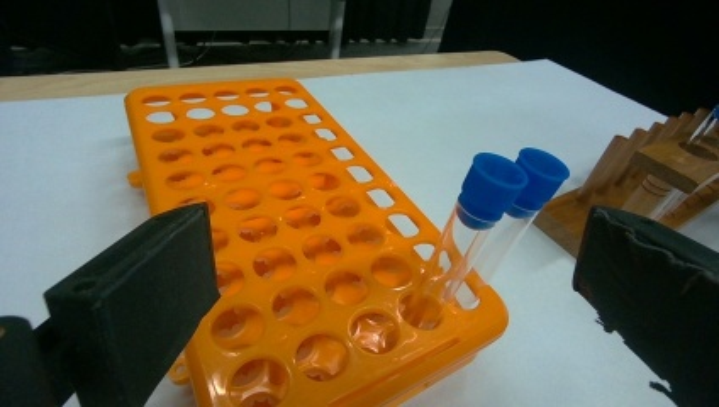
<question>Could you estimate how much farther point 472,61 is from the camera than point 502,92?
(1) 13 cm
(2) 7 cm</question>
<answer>(1) 13 cm</answer>
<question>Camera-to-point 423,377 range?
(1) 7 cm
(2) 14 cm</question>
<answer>(2) 14 cm</answer>
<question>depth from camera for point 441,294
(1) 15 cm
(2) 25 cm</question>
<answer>(1) 15 cm</answer>
